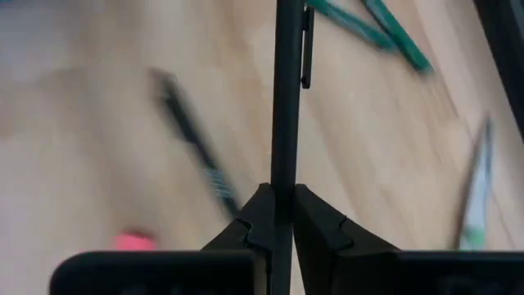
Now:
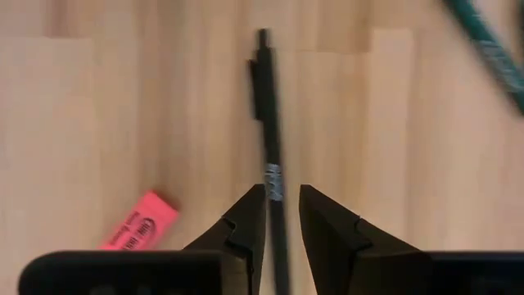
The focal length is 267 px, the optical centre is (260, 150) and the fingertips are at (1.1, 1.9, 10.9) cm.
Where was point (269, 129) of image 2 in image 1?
[201, 147]
